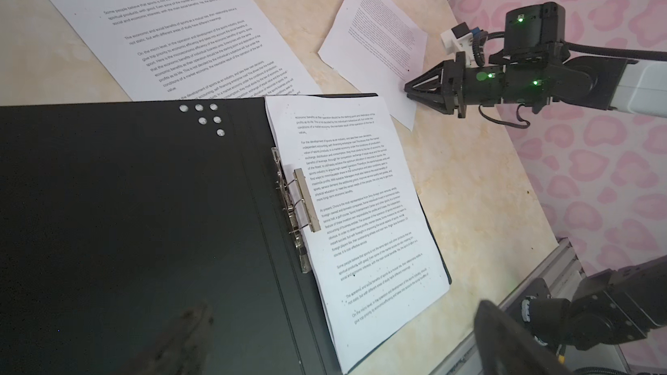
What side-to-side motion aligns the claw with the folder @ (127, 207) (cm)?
18.0 cm to the left
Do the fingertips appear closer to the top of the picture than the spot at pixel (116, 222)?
No
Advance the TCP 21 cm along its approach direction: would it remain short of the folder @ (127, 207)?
No
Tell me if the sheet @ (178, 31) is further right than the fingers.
No
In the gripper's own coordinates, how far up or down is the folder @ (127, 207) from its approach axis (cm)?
5.2 cm down
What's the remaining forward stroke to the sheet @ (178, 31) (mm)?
286 mm
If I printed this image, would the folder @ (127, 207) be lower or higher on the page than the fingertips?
Higher
